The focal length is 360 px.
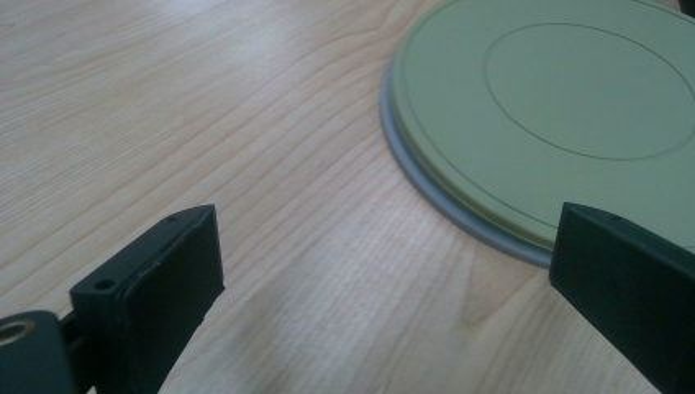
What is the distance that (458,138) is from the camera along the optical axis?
0.464 ft

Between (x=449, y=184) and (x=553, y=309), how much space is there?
2.11 inches

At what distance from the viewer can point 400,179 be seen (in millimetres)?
144

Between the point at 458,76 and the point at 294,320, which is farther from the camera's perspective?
the point at 458,76

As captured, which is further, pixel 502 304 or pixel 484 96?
pixel 484 96

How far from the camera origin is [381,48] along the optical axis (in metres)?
0.19

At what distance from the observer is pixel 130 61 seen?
18.5 cm

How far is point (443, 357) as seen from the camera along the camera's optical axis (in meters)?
0.11

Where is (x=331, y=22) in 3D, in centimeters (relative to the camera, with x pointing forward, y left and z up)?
(20.0, 0.9, 9.9)

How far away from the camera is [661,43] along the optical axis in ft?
0.54

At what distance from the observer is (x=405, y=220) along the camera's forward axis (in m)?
0.13

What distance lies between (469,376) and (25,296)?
5.84 inches

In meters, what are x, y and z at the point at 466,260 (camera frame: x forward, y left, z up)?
(0.125, -0.042, -0.022)

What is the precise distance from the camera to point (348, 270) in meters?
0.12

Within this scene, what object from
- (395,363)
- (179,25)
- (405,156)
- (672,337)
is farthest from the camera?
(179,25)

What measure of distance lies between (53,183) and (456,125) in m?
0.17

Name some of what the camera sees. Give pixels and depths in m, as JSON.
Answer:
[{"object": "plate", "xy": [556, 105], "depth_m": 0.147}]

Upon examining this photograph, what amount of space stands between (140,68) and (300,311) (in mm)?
153
